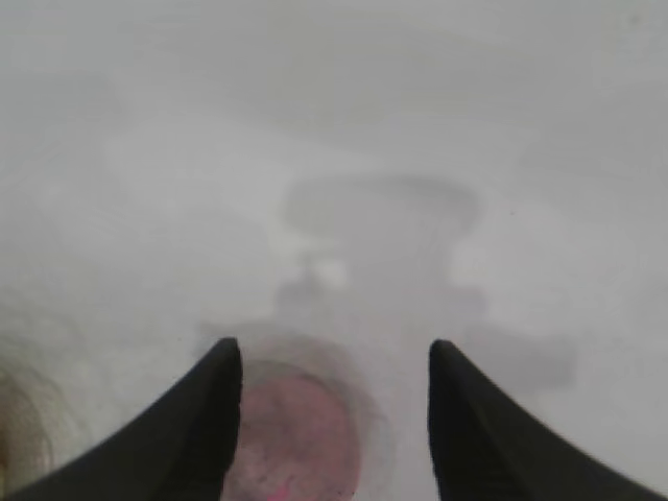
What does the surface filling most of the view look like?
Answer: It is a plain, pale grey-white surface with soft shadows.
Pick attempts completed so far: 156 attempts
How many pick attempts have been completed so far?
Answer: 156 attempts
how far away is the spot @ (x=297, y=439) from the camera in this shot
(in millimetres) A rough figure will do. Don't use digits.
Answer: Two hundred fifty-five millimetres
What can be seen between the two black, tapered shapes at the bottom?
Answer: A rounded, pinkish-red object
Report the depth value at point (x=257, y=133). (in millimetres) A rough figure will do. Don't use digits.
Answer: Two hundred sixty-six millimetres
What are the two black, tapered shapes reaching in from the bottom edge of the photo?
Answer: The gripper's fingers
